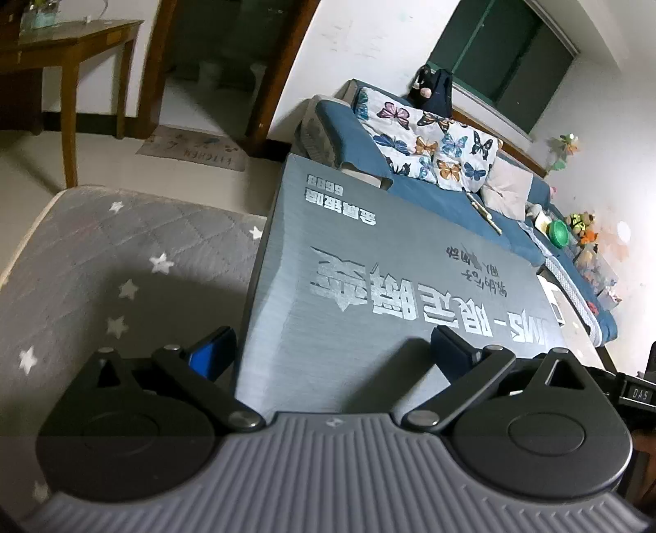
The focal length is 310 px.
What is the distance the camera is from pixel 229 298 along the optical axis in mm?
320

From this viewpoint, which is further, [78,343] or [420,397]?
[78,343]

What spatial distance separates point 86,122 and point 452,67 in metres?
3.028

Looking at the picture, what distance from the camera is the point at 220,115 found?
7.257ft

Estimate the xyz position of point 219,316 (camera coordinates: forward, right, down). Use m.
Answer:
(0.299, -0.119, 0.062)

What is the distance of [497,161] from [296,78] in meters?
1.593

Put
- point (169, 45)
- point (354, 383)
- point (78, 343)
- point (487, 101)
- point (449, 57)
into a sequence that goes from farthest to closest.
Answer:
point (487, 101) > point (449, 57) > point (169, 45) > point (78, 343) > point (354, 383)

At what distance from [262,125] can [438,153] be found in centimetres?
114.7

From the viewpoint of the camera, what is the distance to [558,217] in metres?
2.434

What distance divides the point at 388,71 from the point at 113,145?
1793mm

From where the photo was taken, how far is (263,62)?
2.469 metres

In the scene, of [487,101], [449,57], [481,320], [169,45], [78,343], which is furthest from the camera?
[487,101]

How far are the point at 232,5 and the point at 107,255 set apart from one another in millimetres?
3065

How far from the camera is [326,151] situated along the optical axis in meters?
1.277

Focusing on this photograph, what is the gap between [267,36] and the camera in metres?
2.347

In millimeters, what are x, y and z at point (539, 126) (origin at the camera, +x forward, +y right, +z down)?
(2780, 2435, -1537)

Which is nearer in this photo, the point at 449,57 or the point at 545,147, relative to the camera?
the point at 449,57

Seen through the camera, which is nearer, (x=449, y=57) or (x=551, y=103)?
(x=449, y=57)

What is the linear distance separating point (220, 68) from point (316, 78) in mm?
1566

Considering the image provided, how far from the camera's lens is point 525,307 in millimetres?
213

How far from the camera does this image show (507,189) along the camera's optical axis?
2.157 metres

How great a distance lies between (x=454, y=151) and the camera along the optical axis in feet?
6.069

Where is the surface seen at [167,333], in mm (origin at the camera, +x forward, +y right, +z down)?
(260, -162, 74)
